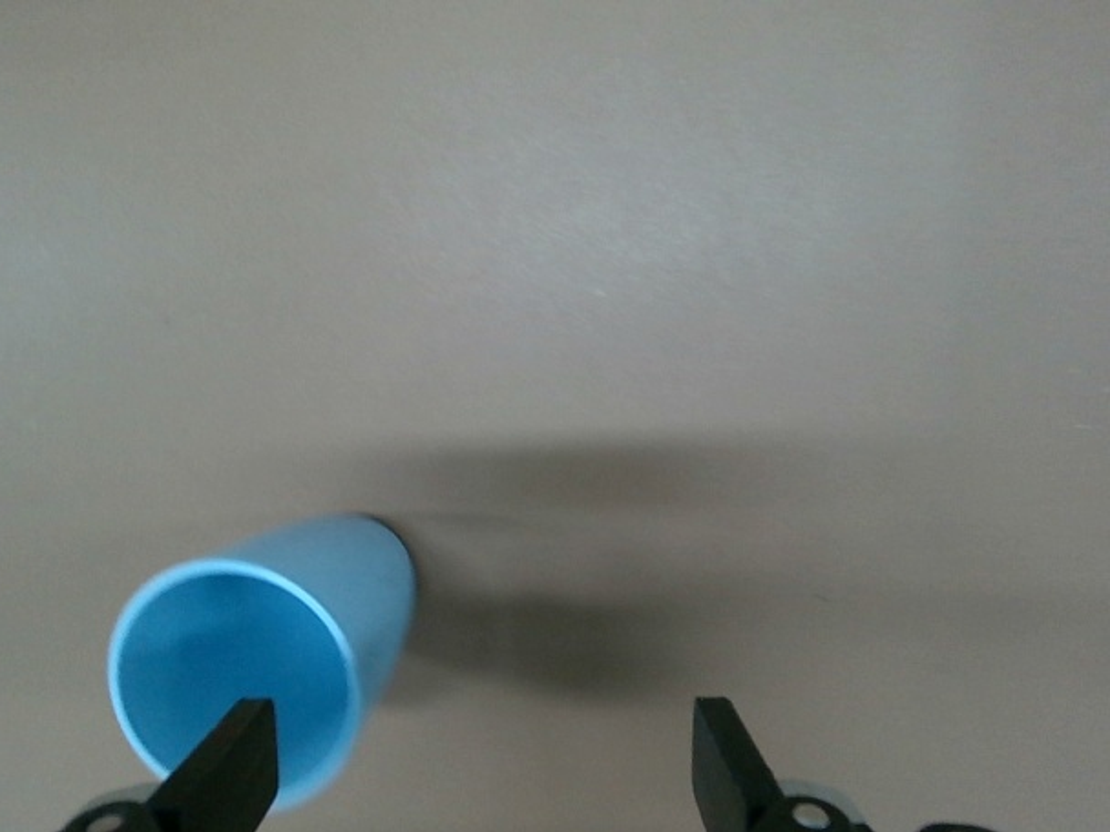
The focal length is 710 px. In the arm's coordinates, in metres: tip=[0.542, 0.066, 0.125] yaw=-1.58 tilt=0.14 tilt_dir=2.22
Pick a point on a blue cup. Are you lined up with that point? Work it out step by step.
Blue cup: pixel (269, 659)
Where the gripper would land: (540, 544)
Gap right in the picture ≈ -0.103 m
Gap up in the picture ≈ -0.037 m
Picture right, in the arm's axes = (cos(yaw), sin(yaw)) = (cos(-1.58), sin(-1.58)) = (-0.009, -1.000)
Picture up, in the arm's axes = (-sin(yaw), cos(yaw)) = (1.000, -0.009)
Move = gap right × picture right + gap up × picture up = -0.103 × (-0.009, -1.000) + (-0.037) × (1.000, -0.009) = (-0.036, 0.103) m
Target = tip + move = (0.542, 0.066) + (-0.036, 0.103) = (0.506, 0.169) m
Distance to move = √((-0.036)² + 0.103²) = 0.109 m
Lined up (within 0.02 m)? 0.109 ≥ 0.02, so no
